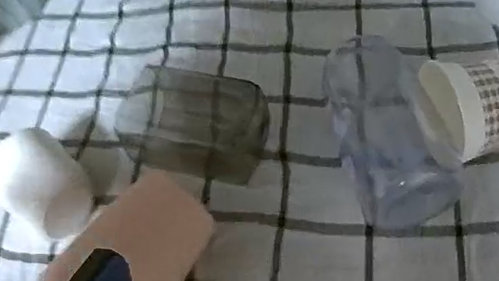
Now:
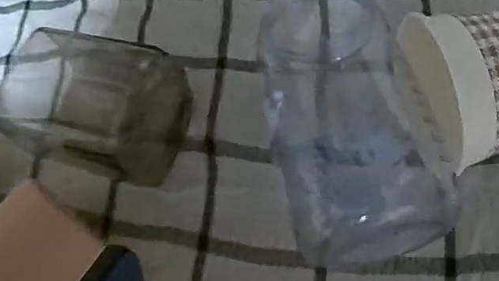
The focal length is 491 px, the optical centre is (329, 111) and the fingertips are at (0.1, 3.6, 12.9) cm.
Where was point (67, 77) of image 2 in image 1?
[160, 106]
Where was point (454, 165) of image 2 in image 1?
[459, 155]
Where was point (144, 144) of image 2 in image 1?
[242, 149]
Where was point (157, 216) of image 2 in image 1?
[244, 205]
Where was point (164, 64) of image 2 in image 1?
[254, 96]
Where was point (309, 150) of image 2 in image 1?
[361, 156]
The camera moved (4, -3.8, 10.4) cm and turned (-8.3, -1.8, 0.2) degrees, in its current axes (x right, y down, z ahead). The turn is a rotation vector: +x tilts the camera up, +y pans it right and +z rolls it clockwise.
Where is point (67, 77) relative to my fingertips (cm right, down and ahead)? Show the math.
Match in image 1: (160, 106)
Lens distortion: too large to triangulate
Depth by eye ≈ 22.0 cm
Right of the camera ≈ -13.1 cm
Down from the camera ≈ -1.7 cm
Offset = (right, down, depth) - fingertips = (-13.1, -1.7, 22.0) - (0.1, 3.6, 12.9) = (-13.2, -5.3, 9.1) cm
Is that point where the fingertips would close? no
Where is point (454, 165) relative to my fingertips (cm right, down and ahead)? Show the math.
Match in image 1: (459, 155)
Lens distortion: small
With the camera's turn undone = (459, 155) rotated by (8.3, 1.8, -0.2) degrees = (475, 83)
Parallax in y = 83 - 165 = -82 px
Pixels from centre = 83 - 111 = -28 px
Depth = (focal length × move down - pixels from centre × move ahead) / parallax = (491 × (-3.8) - (-28) × 10.4) / (-82) = (-1865.8 - (-291.2)) / (-82) = -1574.6 / (-82) = 19.2 cm
Right of the camera = (x - centre x) × depth / focal length = (454 - 329) × 19.2 / 491 = 4.9 cm
Down from the camera = (y - centre y) × depth / focal length = (165 - 111) × 19.2 / 491 = 2.1 cm
Offset = (right, down, depth) - fingertips = (4.9, 2.1, 19.2) - (0.1, 3.6, 12.9) = (4.8, -1.5, 6.3) cm
Is that point where the fingertips would close? no
